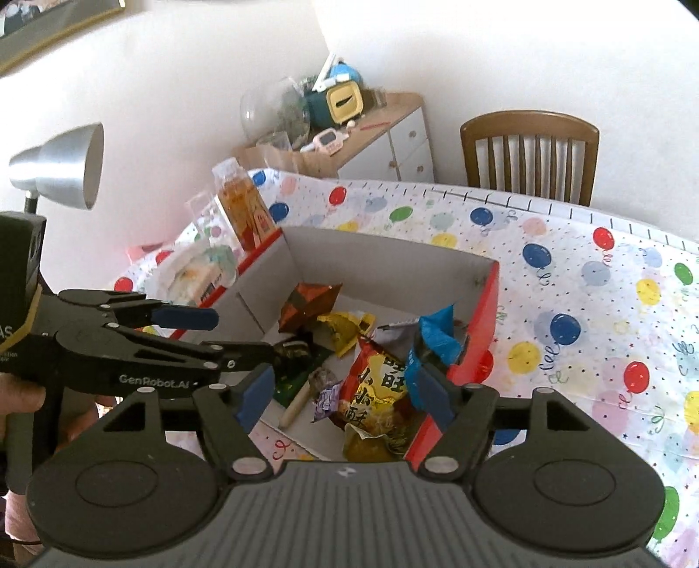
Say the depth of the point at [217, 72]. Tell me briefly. Around 72.0 centimetres.
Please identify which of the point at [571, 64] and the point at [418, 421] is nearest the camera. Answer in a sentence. The point at [418, 421] sits closer.
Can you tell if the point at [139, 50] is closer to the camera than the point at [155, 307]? No.
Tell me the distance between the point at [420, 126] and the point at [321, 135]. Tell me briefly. roughly 47.5 centimetres
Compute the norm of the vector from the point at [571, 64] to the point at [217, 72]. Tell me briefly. Somewhere around 104.9 centimetres.
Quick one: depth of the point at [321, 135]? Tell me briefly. 75.3 centimetres from the camera.
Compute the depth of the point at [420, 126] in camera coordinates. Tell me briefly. Around 103.7 centimetres.
